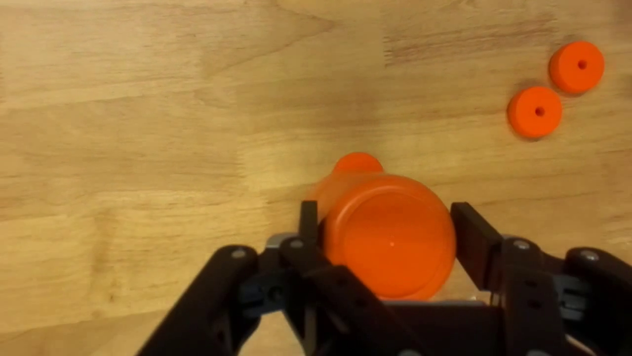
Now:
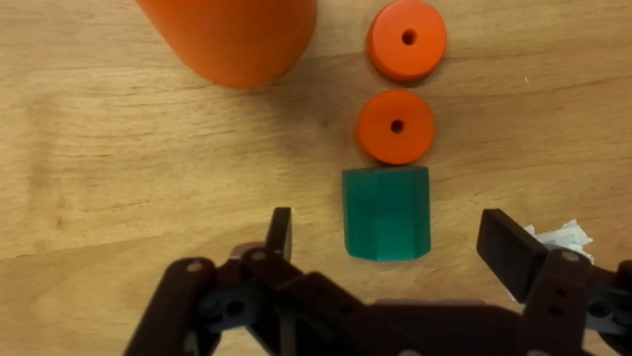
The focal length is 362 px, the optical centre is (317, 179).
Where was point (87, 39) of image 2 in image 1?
[139, 170]
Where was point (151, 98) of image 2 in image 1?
[182, 211]
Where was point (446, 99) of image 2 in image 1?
hidden
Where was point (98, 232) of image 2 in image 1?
[139, 304]
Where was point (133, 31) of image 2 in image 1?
[171, 166]
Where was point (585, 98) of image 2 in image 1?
[478, 213]
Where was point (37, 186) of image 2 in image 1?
[97, 272]
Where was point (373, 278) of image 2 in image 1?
hidden
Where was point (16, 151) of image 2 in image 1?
[84, 247]
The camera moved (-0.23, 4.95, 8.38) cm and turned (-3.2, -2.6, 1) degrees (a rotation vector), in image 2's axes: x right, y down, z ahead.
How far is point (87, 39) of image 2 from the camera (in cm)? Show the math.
Same point in image 1: (139, 170)
Lens distortion: small
With the camera's turn undone = (139, 170) rotated by (3.2, 2.6, -1) degrees = (158, 153)
Shift in y = 153 − 39 = 114 px
Pixels from centre = 153 − 179 = -26 px
Depth = (focal length × move down − pixels from centre × move ahead) ÷ shift = (362 × 4.95 − (-26) × 8.38) ÷ 114 = (1791.9 − (-217.88)) ÷ 114 = 2009.78 ÷ 114 = 17.6 cm
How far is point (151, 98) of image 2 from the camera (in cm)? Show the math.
Same point in image 1: (182, 211)
Lens distortion: small
With the camera's turn undone = (182, 211) rotated by (3.2, 2.6, -1) degrees = (201, 193)
Shift in y = 193 − 98 = 95 px
Pixels from centre = 193 − 179 = 14 px
Depth = (focal length × move down − pixels from centre × move ahead) ÷ shift = (362 × 4.95 − 14 × 8.38) ÷ 95 = (1791.9 − 117.32) ÷ 95 = 1674.58 ÷ 95 = 17.6 cm
